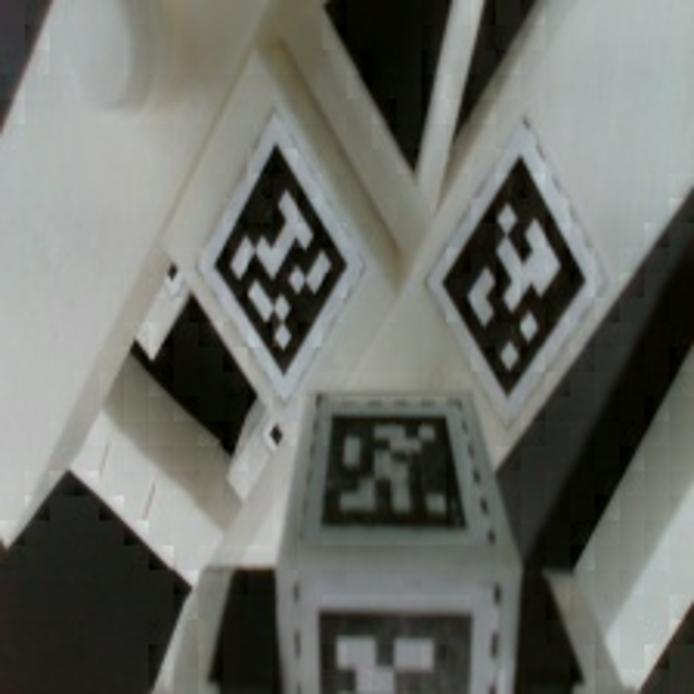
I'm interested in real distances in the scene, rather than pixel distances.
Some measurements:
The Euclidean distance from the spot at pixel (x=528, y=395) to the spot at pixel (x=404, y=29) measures 4in.
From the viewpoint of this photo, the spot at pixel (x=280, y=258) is 4in away.
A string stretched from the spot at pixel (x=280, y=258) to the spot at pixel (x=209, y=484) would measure 4in.
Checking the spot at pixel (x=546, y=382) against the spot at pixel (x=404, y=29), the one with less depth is the spot at pixel (x=546, y=382).
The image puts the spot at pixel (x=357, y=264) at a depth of 4in.
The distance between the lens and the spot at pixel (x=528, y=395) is 4in.
